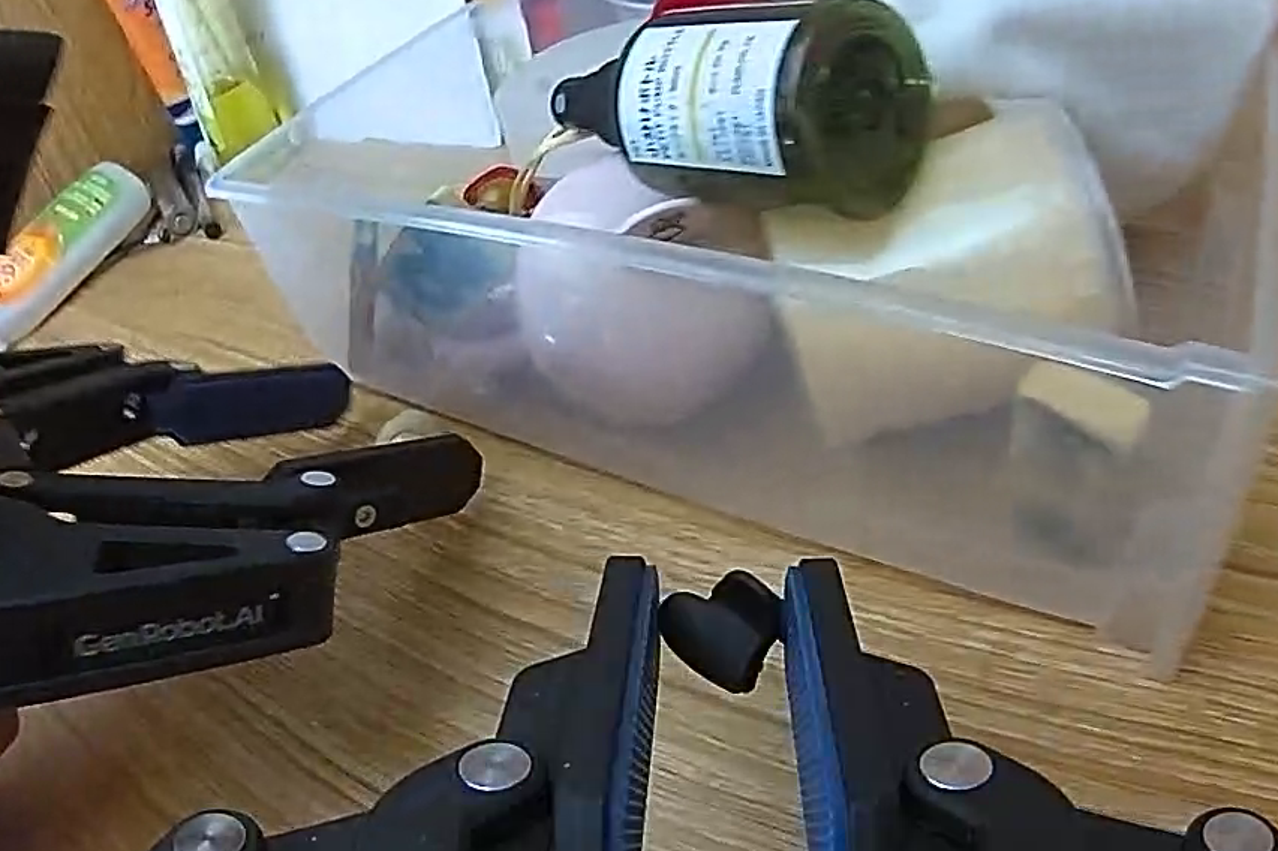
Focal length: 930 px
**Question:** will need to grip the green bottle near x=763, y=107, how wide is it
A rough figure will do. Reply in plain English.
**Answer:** To grasp the green bottle near x=763, y=107, the gripper must open about 0.04 m.

